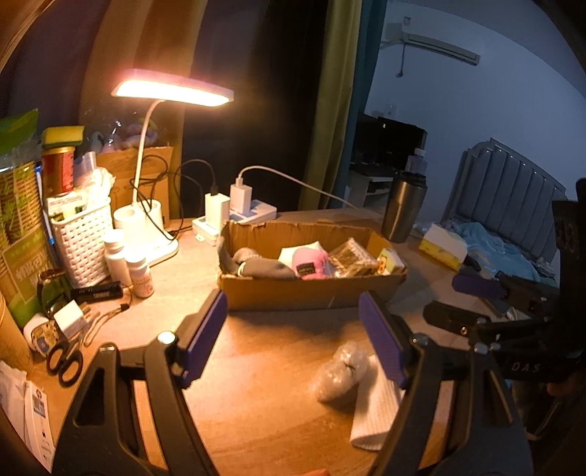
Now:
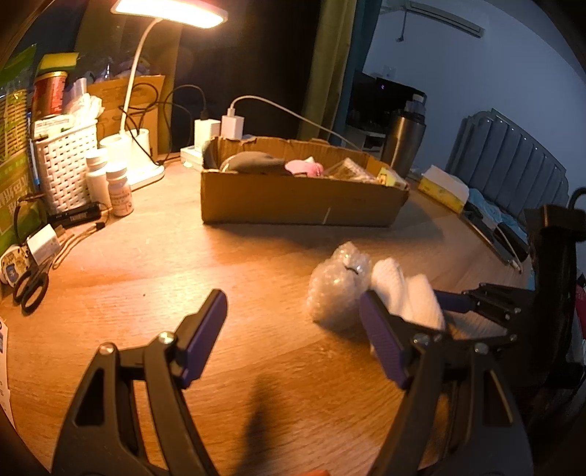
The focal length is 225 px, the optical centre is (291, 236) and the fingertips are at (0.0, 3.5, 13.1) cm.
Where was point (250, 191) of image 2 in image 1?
[263, 291]
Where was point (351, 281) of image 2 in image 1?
[348, 376]
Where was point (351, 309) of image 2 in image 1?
[348, 394]
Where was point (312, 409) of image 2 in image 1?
[316, 464]
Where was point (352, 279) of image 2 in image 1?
[349, 374]
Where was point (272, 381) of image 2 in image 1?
[287, 446]
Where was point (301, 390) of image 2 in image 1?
[308, 451]
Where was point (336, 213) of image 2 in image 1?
[339, 299]
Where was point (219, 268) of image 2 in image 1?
[240, 358]
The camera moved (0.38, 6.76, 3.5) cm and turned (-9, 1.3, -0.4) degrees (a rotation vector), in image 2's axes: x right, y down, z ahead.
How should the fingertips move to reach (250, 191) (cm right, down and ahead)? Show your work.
In image 1: (263, 291)
Lens distortion: small
Corrected for the turn = (263, 291) rotated by (9, -1.3, 0.4) degrees = (258, 255)
Parallax in y = 255 - 191 = 64 px
Pixels from centre = 255 - 236 = 19 px
Depth = (focal length * move down - pixels from centre * move ahead) / parallax = (225 * 6.76 - 19 * 3.5) / 64 = (1521 - 66.5) / 64 = 1454.5 / 64 = 22.7 cm
Right of the camera ~ -4.3 cm
Down from the camera ~ -4.7 cm
Offset = (right, down, depth) - fingertips = (-4.3, -4.7, 22.7) - (0.0, 3.5, 13.1) = (-4.3, -8.2, 9.6) cm
Between the fingers? no
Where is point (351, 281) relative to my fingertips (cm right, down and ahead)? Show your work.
In image 1: (348, 376)
Lens distortion: too large to triangulate
Depth by eye ~ 15.6 cm
Right of the camera ~ 4.3 cm
Down from the camera ~ 3.2 cm
Offset = (right, down, depth) - fingertips = (4.3, 3.2, 15.6) - (0.0, 3.5, 13.1) = (4.3, -0.3, 2.5) cm
Between the fingers? no
